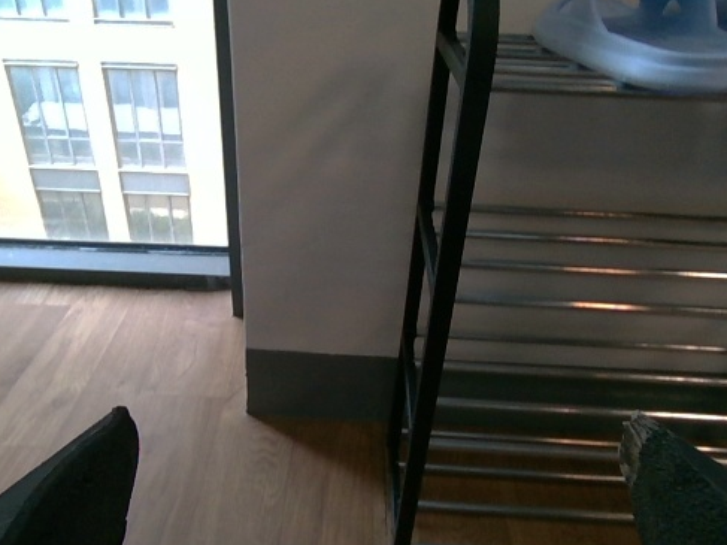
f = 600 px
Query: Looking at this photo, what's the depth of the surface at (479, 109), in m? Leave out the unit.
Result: 0.384
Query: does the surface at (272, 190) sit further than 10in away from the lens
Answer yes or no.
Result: Yes.
